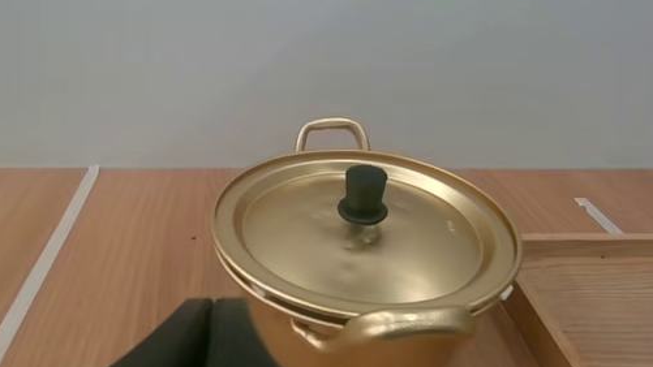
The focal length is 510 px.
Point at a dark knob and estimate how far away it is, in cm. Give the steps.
Pixel: (361, 207)
Opposite edges: (362, 165), (362, 224)
Size in pixels = 224 - 165 = 59 px
Actual size ≈ 3.2 cm
Depth = focal length · actual size / size in pixels = 510 · 3.2 / 59 = 27.7 cm
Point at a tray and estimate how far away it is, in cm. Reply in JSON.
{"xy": [596, 305], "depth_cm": 32.4}
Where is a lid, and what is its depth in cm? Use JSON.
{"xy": [347, 233], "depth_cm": 27.3}
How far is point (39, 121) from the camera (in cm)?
46.7
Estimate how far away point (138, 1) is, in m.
0.41
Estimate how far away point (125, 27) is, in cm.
42.4
